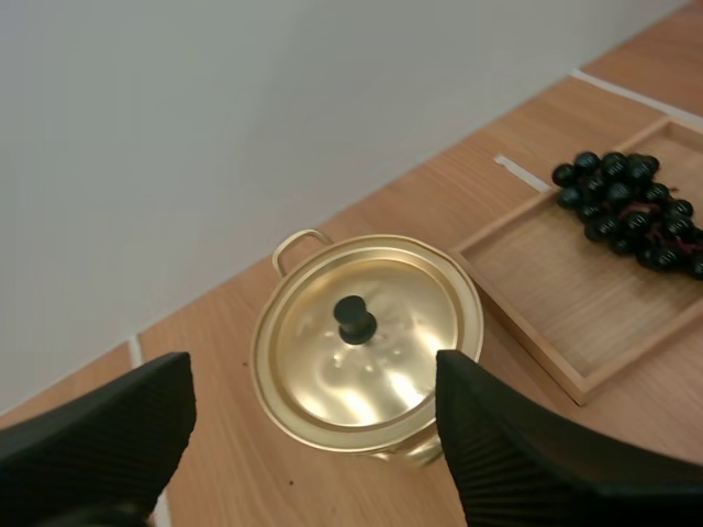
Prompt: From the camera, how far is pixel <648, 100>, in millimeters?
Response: 459mm

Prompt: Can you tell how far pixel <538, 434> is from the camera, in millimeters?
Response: 71mm

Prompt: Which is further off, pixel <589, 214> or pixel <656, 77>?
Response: pixel <656, 77>

